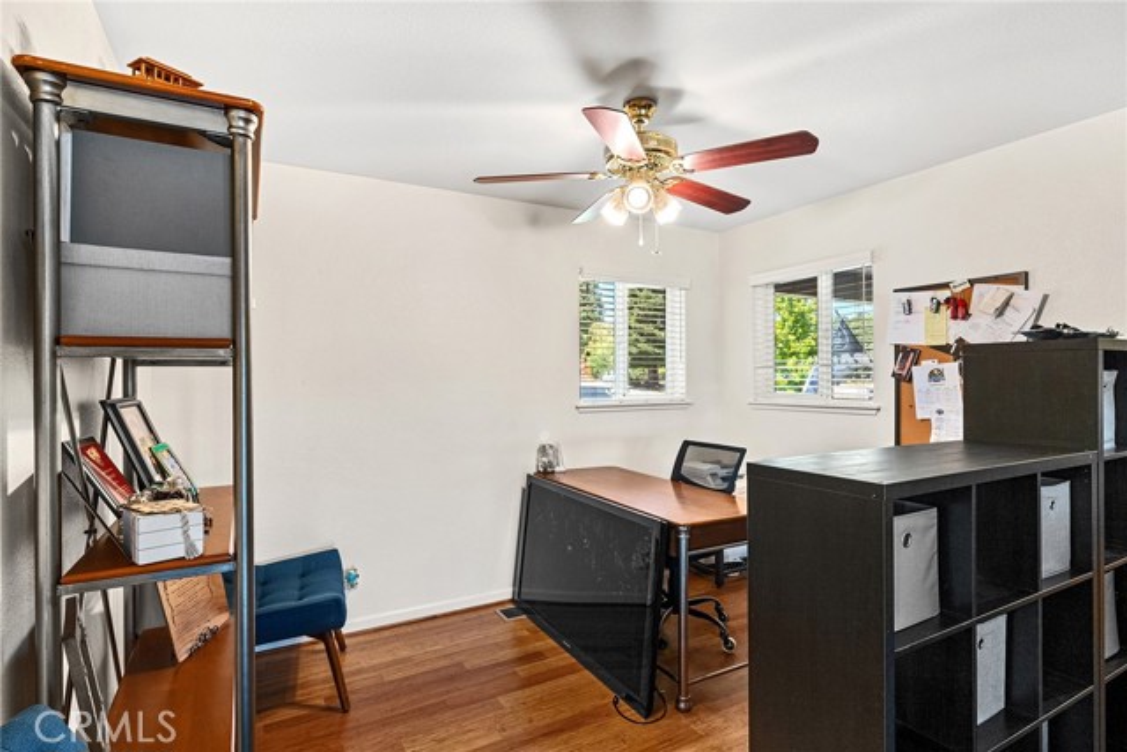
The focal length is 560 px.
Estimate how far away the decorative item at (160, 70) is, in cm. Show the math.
Edges: (127, 63), (203, 86)
Real span ≈ 17.0 cm
Span in pixels = √((203 - 127)² + (86 - 63)²) = 79 px
Distance = focal length × real span / span in pixels = 560 × 17.0 / 79 = 120.5 cm
